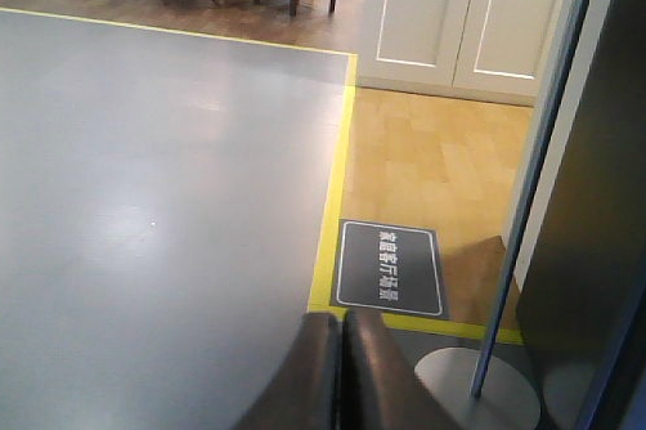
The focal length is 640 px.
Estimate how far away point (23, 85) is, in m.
2.785
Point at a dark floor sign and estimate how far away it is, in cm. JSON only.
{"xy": [387, 265], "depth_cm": 179.8}
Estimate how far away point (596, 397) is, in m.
0.563
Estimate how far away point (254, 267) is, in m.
1.729
